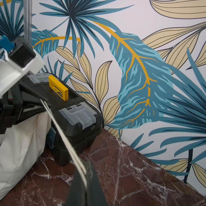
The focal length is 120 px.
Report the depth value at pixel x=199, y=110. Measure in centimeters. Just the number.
51.2
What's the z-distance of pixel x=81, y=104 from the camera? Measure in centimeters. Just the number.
47.0
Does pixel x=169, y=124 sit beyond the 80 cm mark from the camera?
No.
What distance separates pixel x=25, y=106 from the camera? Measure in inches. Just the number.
8.0
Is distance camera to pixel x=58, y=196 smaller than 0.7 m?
Yes.
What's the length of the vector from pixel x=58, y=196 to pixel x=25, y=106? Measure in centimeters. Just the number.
31.0
